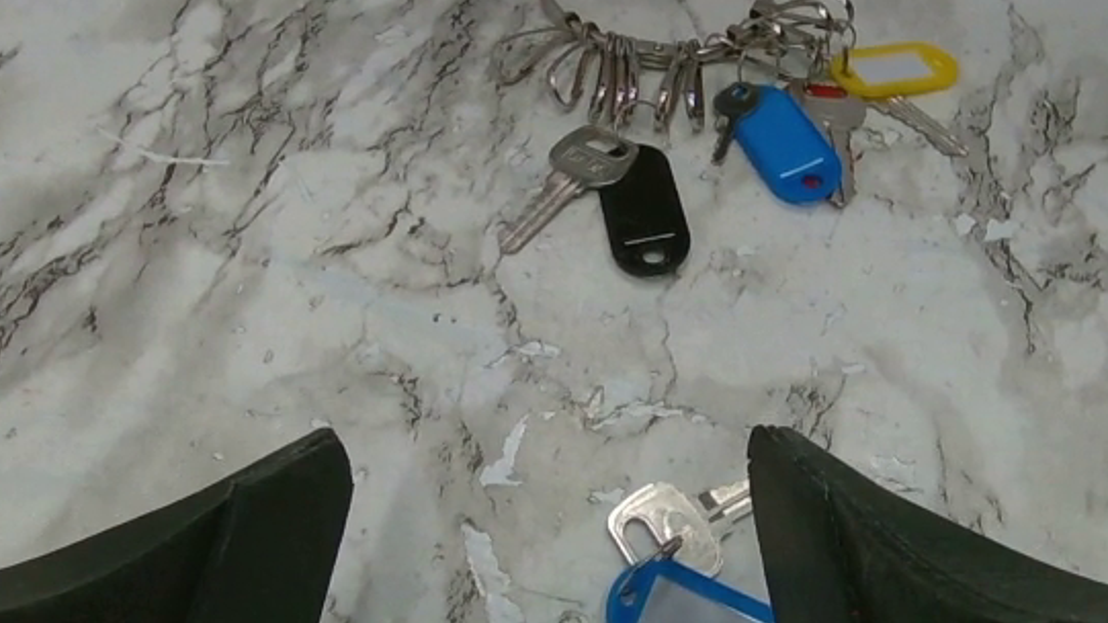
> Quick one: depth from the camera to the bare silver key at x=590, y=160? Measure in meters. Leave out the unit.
0.235
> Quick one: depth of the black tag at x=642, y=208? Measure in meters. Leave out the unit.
0.225
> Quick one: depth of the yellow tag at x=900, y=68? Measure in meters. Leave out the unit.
0.269
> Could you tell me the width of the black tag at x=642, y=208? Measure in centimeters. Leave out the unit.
2.1
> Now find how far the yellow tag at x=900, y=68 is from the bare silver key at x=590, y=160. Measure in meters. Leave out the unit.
0.116
